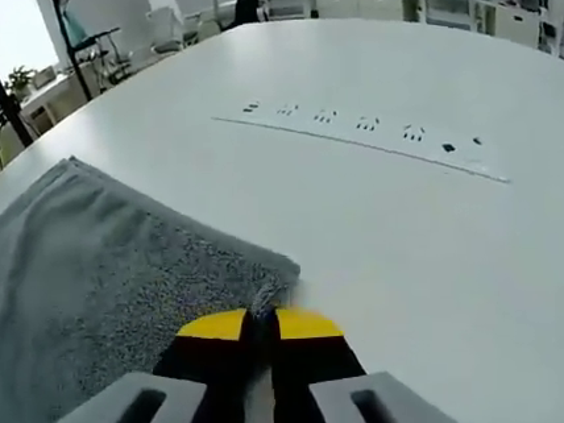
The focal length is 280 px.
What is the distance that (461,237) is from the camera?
13.7 cm

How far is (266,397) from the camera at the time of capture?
9.8cm

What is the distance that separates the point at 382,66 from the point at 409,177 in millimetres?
230

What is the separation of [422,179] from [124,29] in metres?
5.01

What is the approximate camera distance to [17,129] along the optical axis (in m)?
0.50

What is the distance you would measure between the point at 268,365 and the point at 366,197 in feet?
0.38

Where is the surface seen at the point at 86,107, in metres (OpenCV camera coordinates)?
(-0.432, -0.225, 0.475)

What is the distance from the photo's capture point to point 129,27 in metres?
3.33

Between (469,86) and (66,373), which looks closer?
(66,373)

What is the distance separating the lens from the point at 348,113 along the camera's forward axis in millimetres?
246

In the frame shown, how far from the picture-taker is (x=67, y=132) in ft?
1.25

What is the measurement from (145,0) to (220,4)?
2.44m

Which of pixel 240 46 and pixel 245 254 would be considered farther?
pixel 240 46

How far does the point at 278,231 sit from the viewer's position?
0.538 feet

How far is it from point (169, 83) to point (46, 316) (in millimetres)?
431

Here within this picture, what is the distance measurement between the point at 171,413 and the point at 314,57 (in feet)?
1.48

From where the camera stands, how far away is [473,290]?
11.4 centimetres

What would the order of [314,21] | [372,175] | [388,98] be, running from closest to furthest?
1. [372,175]
2. [388,98]
3. [314,21]

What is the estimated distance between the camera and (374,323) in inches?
4.60

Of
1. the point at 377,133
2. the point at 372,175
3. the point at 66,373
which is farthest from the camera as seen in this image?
the point at 377,133

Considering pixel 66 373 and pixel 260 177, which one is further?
pixel 260 177

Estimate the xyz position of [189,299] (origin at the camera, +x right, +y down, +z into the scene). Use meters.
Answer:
(-0.044, 0.044, 0.127)

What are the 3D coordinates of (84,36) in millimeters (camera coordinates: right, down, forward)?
(-1154, -1030, 1097)
